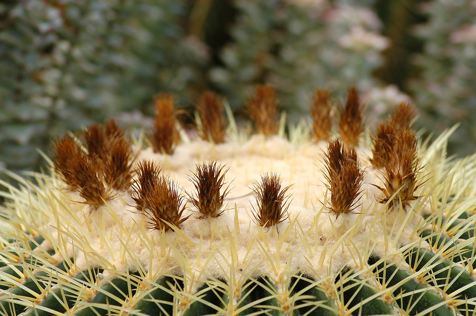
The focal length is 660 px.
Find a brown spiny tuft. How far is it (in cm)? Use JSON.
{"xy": [401, 170], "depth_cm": 33.5}
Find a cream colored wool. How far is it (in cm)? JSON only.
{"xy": [237, 223], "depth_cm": 32.3}
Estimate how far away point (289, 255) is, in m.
0.317
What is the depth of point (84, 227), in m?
0.350
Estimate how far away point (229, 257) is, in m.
0.316
